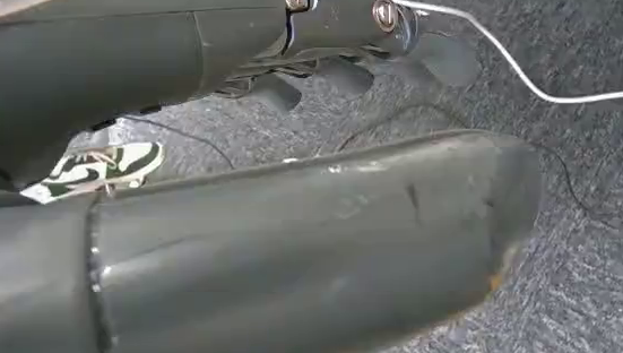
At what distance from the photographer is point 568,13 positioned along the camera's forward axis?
718mm

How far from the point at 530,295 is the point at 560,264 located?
2.17 inches

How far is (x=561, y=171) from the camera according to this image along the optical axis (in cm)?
63.1

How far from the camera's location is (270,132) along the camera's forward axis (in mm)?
1021

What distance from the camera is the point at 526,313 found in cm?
58.8

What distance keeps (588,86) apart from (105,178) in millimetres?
1030

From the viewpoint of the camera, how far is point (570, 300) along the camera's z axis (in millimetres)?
563

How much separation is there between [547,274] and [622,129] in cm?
21.7

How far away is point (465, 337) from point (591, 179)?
26.7 cm

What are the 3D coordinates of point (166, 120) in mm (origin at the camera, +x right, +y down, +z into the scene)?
(-367, -143, 1283)

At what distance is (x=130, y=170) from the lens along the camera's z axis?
1188 mm

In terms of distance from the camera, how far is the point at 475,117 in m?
0.74

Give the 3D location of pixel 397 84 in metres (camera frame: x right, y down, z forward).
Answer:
(0.157, -0.167, 0.872)

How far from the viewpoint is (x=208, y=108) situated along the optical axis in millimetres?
1196

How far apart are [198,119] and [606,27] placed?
88.0cm

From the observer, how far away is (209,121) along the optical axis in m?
1.17

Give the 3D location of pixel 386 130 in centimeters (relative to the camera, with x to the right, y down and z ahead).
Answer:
(13.2, -8.0, 84.3)

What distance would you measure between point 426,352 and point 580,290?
0.712ft
